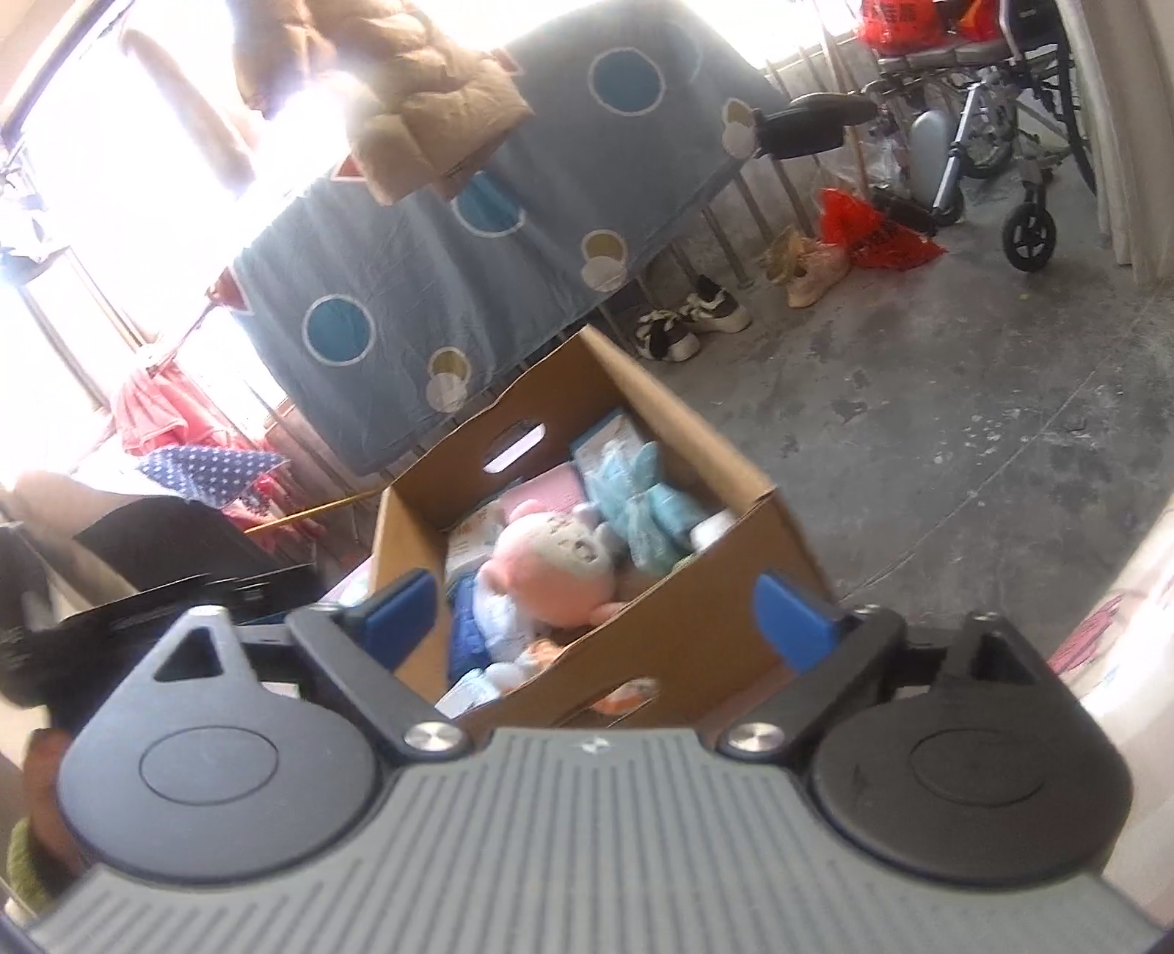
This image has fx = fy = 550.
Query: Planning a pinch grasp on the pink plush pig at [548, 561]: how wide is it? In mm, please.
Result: roughly 107 millimeters
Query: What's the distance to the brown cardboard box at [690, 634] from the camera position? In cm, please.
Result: roughly 30.5 centimeters
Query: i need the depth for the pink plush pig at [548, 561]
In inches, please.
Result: roughly 16.9 inches
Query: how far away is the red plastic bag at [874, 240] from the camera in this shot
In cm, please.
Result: roughly 131.7 centimeters
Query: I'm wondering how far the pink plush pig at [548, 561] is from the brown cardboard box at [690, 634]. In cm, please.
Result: roughly 15.6 centimeters
